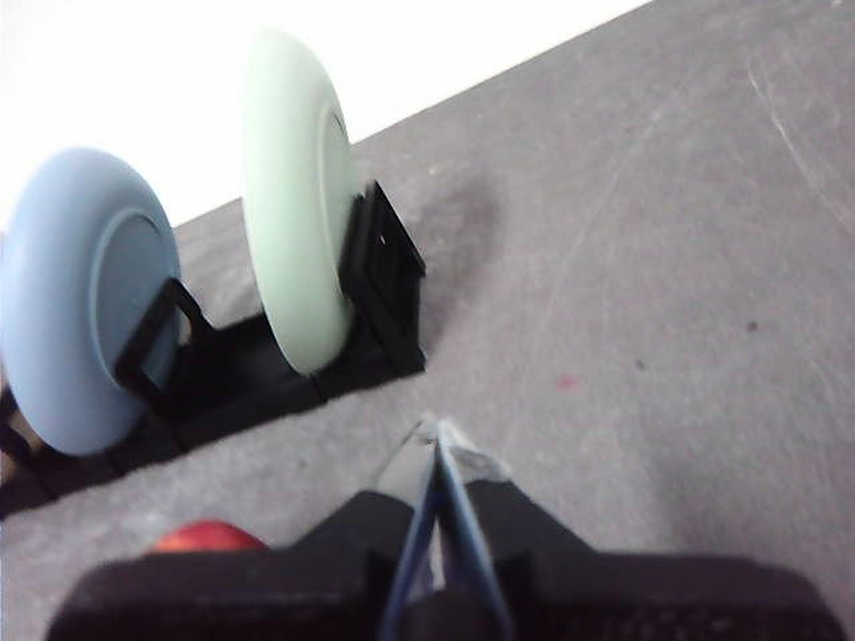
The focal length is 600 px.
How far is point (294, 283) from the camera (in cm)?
29.3
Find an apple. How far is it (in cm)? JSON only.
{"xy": [207, 538], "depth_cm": 24.6}
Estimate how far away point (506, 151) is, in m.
0.55
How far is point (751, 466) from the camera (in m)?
0.23
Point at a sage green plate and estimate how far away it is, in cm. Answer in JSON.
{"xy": [301, 200], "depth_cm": 28.9}
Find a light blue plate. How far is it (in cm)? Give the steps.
Position in the image: (88, 298)
Edges: (44, 441), (115, 158)
Apparent span = sqrt((115 - 44)^2 + (441 - 158)^2) = 292 px
Physical span: about 18.2 cm
Distance = focal length * physical span / apparent span = 600 * 18.2 / 292 = 37.4 cm
